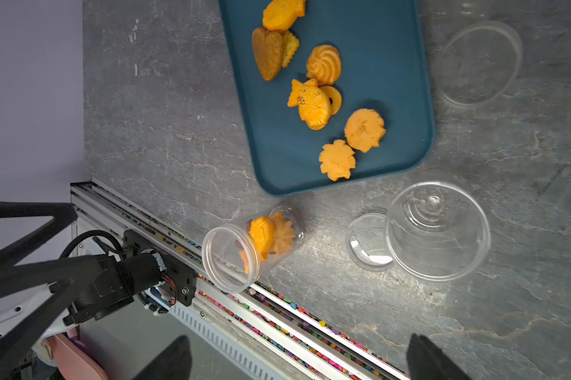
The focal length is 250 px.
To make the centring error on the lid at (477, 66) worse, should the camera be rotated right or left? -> Left
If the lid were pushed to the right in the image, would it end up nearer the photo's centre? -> No
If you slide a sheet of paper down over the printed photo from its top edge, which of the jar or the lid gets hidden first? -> The lid
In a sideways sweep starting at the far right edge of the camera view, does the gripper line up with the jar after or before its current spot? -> After
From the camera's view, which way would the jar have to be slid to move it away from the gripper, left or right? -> Left
